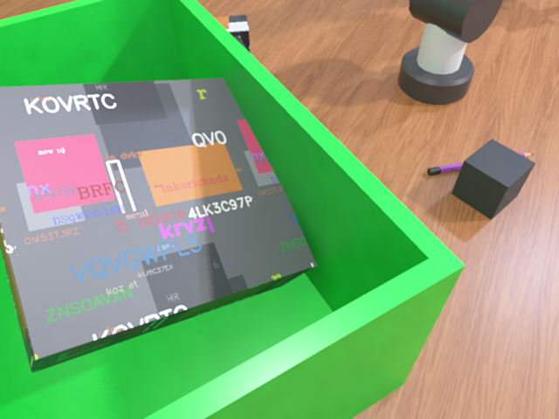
From the lens, the cube at pixel [492, 178] is about 44.5 centimeters away.
Looking through the camera, the spot at [370, 412] is about 35.5 centimeters away.
In this image, the depth of the spot at [93, 415] is roughly 35.4 centimeters.
The Euclidean distance from the box at pixel [134, 211] to the cube at pixel [492, 178] measures 32.9 centimeters.
Checking the spot at [86, 69] against the spot at [341, 172], the farther from the camera turns out to be the spot at [86, 69].
In the real scene, the spot at [390, 308] and the spot at [86, 69] are separated by 39.7 centimeters, point to point.
Along the camera's viewing axis, the spot at [231, 320] is 40.3 centimeters out.
